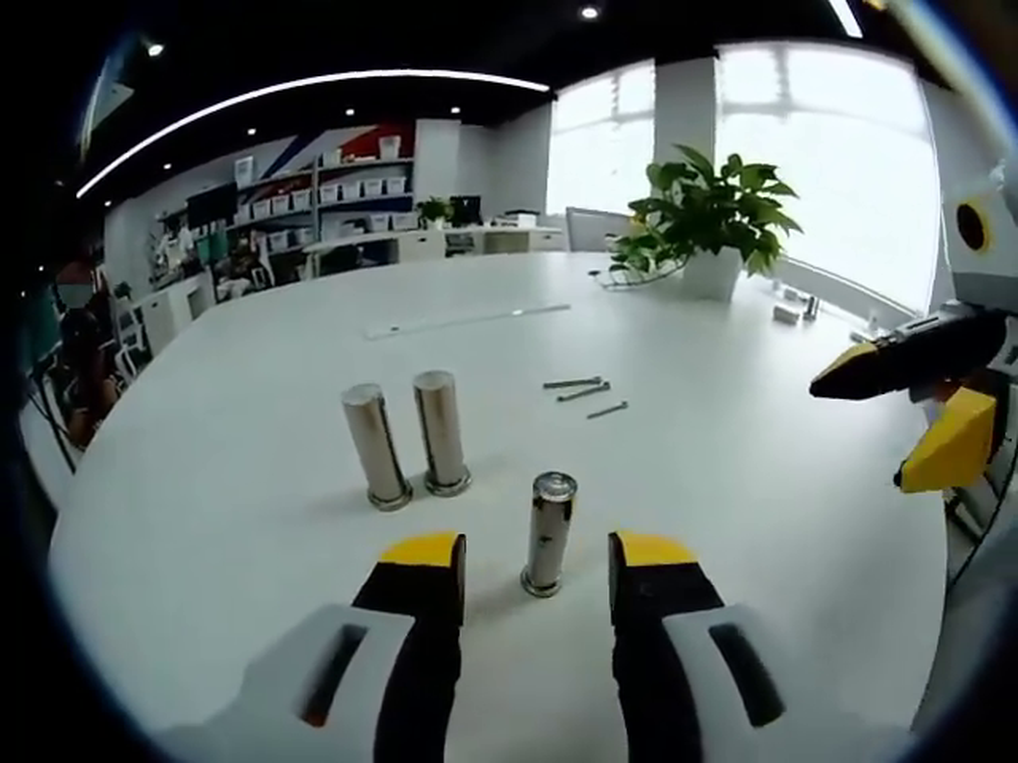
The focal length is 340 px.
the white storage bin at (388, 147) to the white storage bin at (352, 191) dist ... 35.1 inches
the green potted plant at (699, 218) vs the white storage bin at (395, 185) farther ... The white storage bin
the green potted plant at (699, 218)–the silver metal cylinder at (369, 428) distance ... 28.5 inches
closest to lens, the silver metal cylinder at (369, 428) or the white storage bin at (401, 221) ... The silver metal cylinder
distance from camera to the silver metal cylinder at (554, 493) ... 3.9 inches
